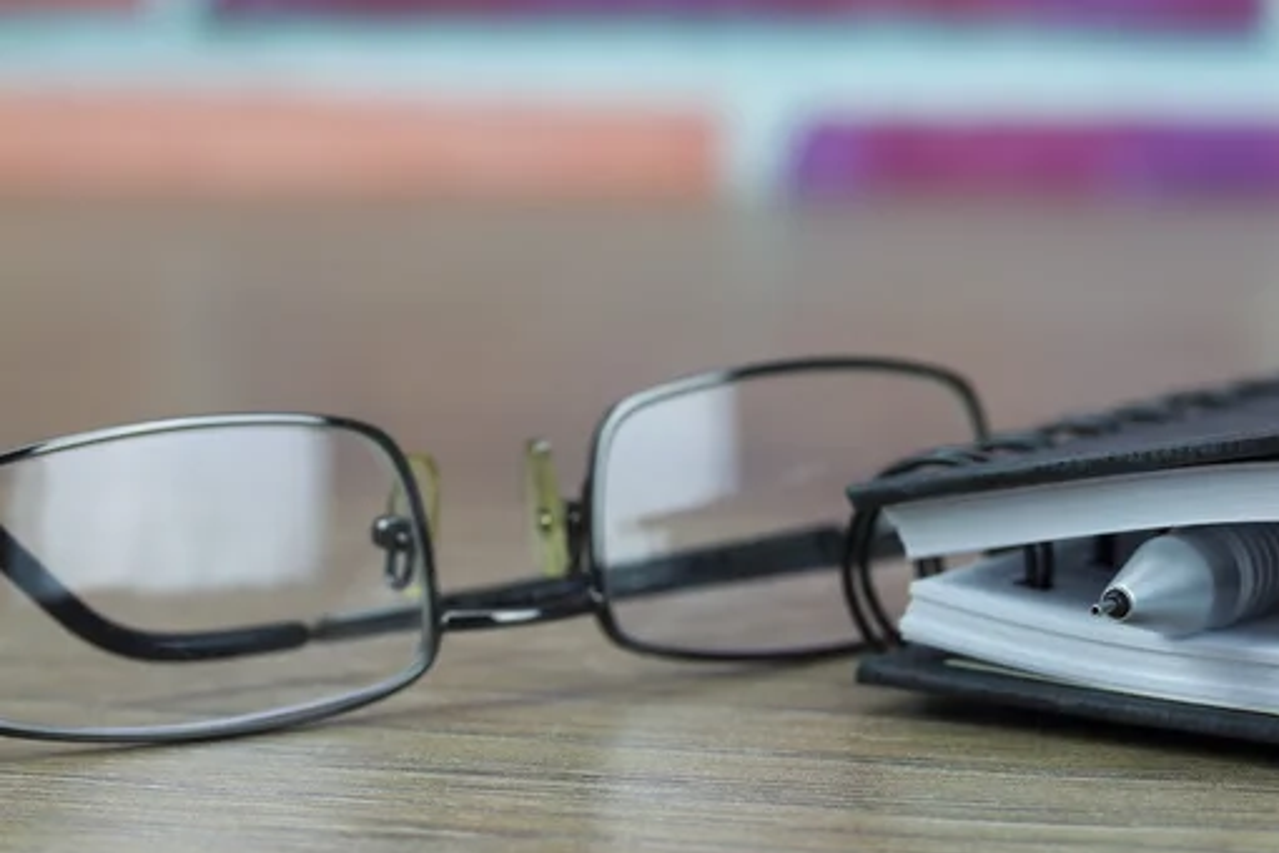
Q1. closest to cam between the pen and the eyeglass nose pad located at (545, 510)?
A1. the pen

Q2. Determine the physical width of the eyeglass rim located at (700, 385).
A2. approximately 0.050m

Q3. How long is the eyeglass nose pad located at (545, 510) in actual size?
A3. approximately 0.017m

